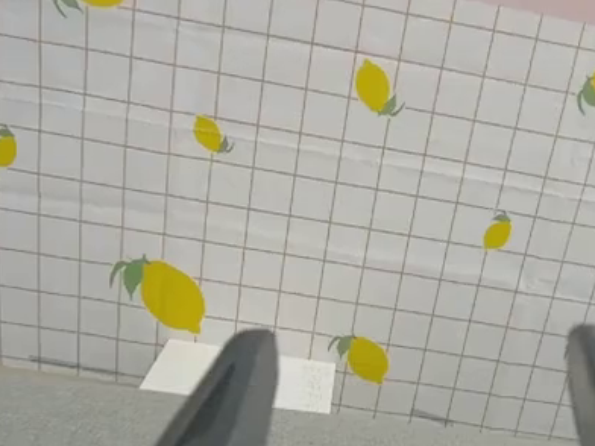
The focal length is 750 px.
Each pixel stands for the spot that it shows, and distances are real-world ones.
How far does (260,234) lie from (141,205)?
14.4cm

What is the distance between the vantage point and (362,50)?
0.844 meters

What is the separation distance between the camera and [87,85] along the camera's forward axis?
88.3 cm

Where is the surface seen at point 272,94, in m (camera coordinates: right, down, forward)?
(-0.026, -0.146, 0.867)

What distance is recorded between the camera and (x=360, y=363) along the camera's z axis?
0.955 metres

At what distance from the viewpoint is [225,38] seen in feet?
2.799

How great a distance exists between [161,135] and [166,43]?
0.339 feet

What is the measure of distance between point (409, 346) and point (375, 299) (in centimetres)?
7.9

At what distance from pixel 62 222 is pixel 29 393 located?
0.511m

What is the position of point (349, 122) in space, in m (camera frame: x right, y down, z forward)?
(0.062, -0.117, 0.868)

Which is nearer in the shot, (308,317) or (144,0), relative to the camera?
(144,0)

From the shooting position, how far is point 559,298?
0.903 meters

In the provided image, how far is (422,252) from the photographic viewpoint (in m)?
0.904

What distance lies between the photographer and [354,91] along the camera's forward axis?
858 mm

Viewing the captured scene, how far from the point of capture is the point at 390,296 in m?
0.924

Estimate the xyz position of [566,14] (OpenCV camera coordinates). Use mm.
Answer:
(299, -234, 813)

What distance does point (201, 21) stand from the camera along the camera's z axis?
0.849 m

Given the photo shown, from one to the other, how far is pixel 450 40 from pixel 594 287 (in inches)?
13.94

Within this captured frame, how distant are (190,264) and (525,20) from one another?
48.9 centimetres
